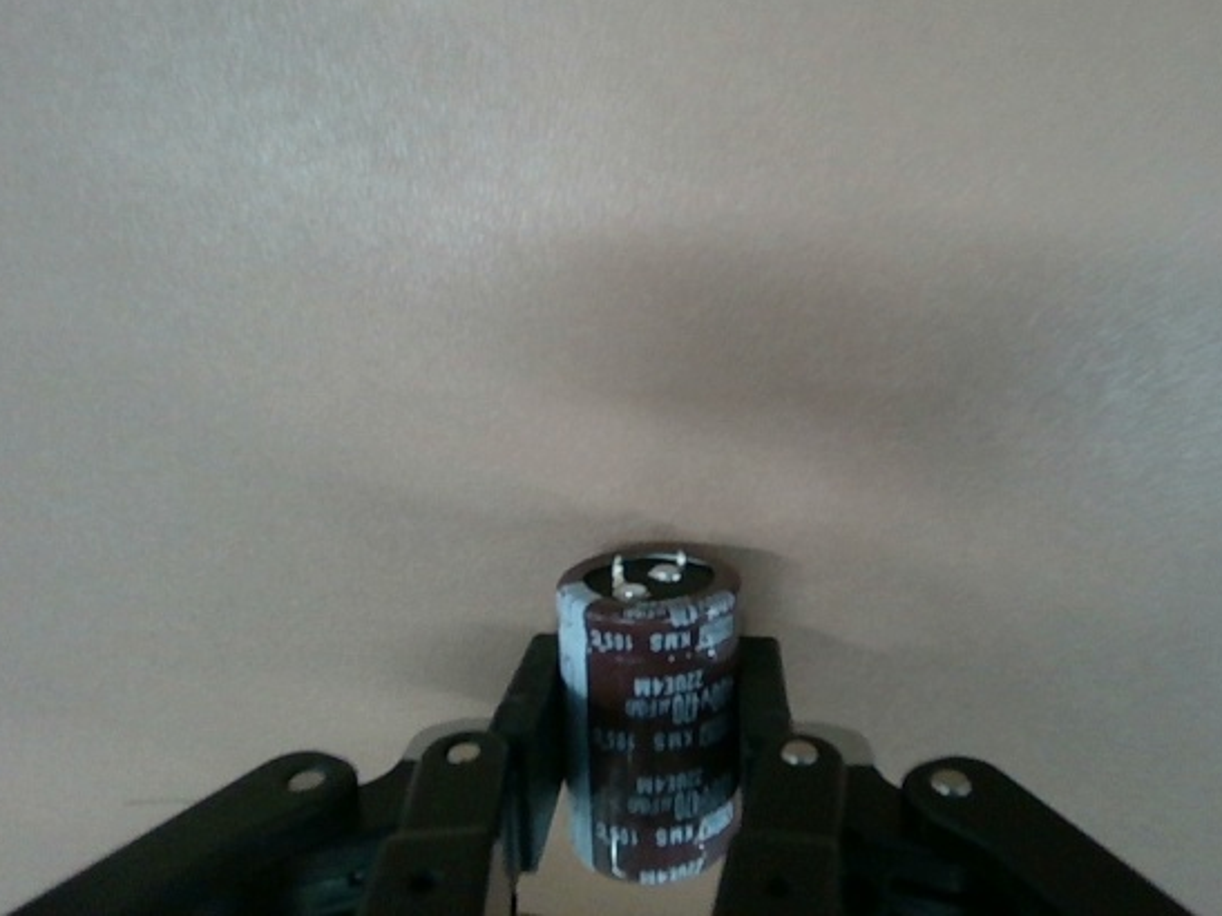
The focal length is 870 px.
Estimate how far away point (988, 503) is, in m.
0.160
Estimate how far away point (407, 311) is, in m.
0.155
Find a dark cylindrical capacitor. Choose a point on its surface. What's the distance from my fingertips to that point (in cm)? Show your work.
Where the fingertips would meet: pixel (652, 716), depth: about 16.4 cm
Dark cylindrical capacitor: pixel (646, 613), depth: about 13.0 cm
Forward = object depth - fingertip depth = 13.0 - 16.4 = -3.4 cm
Right of the fingertips: about 0.1 cm
Down from the fingertips: about -2.9 cm
Straight-line distance = sqrt(forward^2 + right^2 + down^2) = sqrt((-3.4)^2 + 0.1^2 + (-2.9)^2) = 4.5 cm
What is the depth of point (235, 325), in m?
0.156
